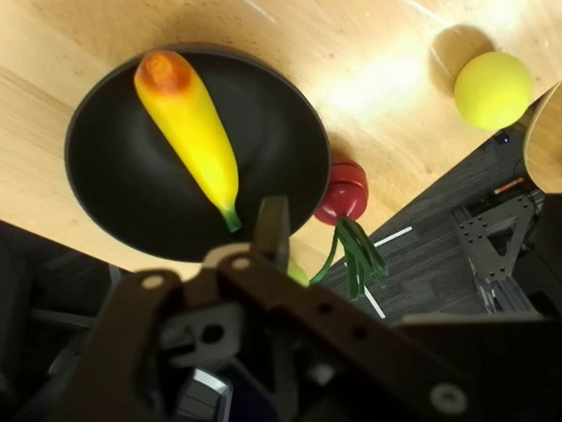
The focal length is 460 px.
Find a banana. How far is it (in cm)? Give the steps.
Pixel: (193, 136)
Edge pixels: (175, 153), (221, 122)
Apparent span = √((221 − 175)² + (153 − 122)²) = 55 px
Real span ≈ 3.4 cm
Distance from the camera = focal length × real span / apparent span = 460 × 3.4 / 55 = 28.4 cm
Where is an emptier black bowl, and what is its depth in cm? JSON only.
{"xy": [129, 162], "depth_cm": 32.8}
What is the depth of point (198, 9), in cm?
30.2
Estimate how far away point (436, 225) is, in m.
1.882
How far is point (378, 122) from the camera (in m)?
0.394
